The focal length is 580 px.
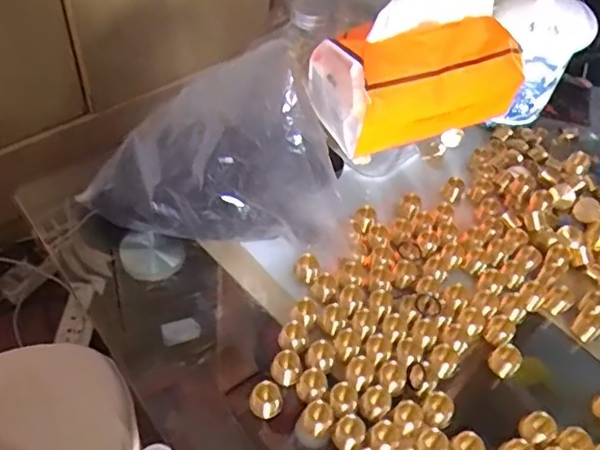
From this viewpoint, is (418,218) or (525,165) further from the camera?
(525,165)

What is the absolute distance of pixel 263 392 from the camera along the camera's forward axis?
387mm

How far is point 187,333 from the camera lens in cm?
93.9

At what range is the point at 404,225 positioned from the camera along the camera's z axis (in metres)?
0.487

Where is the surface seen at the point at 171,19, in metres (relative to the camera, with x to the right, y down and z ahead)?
(-0.214, -0.342, 0.935)

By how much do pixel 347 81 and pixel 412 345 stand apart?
0.202m

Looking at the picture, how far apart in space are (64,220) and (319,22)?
0.714m

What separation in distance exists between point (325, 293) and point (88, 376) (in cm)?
17.7

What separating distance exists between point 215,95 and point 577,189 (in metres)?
0.339

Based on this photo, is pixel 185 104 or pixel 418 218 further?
pixel 418 218

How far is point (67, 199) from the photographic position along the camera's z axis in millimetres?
1005

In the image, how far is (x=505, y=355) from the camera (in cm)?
42.3

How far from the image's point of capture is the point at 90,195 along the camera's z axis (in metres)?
0.469

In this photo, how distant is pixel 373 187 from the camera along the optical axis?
553 millimetres

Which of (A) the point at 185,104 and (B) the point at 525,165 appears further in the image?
(B) the point at 525,165

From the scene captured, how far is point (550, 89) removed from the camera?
55.4 cm

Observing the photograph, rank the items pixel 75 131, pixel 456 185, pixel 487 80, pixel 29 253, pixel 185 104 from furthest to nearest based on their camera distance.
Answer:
pixel 29 253
pixel 75 131
pixel 456 185
pixel 487 80
pixel 185 104

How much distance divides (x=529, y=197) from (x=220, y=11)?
2.273 feet

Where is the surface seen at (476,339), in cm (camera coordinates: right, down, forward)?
(13.1, 8.5, 44.2)

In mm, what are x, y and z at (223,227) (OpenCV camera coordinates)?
(-58, 2, 438)

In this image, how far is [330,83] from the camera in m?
0.460

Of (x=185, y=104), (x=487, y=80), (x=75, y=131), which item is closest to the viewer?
(x=185, y=104)

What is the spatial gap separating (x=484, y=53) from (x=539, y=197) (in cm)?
13.7
